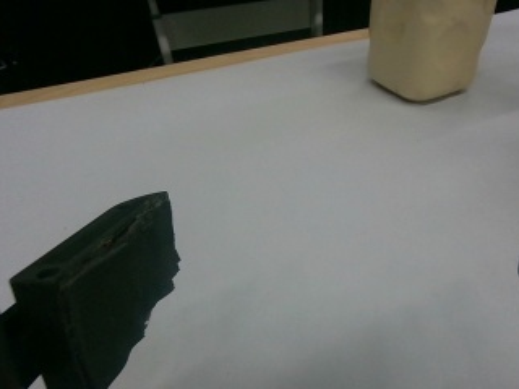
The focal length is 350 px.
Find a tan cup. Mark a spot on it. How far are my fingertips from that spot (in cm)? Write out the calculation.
Where the fingertips would meet: pixel (344, 218), depth ≈ 11.4 cm
Tan cup: pixel (427, 46), depth ≈ 27.8 cm
Forward = object depth - fingertip depth = 27.8 - 11.4 = 16.4 cm
Right of the fingertips ≈ 8.0 cm
Down from the fingertips ≈ -12.6 cm
Total distance = sqrt(forward^2 + right^2 + down^2) = sqrt(16.4^2 + 8.0^2 + (-12.6)^2) = 22.2 cm
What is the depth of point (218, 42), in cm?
164.6
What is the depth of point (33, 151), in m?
0.27
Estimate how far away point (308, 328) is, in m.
0.15
